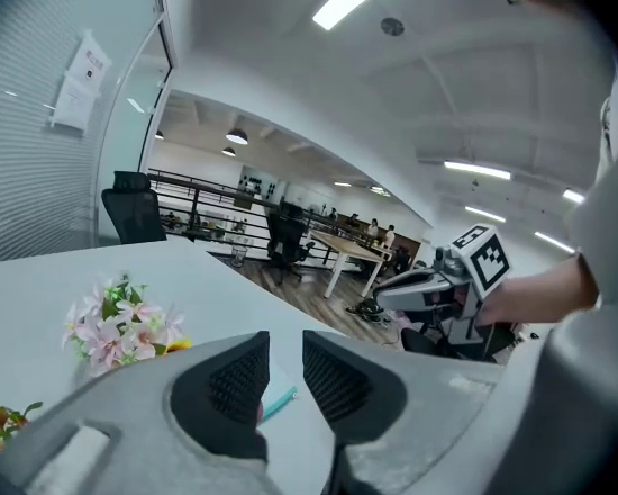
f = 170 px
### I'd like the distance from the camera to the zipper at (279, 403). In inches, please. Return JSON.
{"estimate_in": 10.4}

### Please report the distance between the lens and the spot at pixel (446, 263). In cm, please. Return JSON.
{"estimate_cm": 21.8}

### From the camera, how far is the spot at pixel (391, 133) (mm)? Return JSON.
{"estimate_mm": 3222}

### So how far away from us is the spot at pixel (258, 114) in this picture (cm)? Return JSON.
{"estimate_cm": 188.4}

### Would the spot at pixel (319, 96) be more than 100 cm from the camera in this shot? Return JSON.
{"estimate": true}

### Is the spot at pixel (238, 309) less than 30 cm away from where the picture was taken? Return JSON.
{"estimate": false}

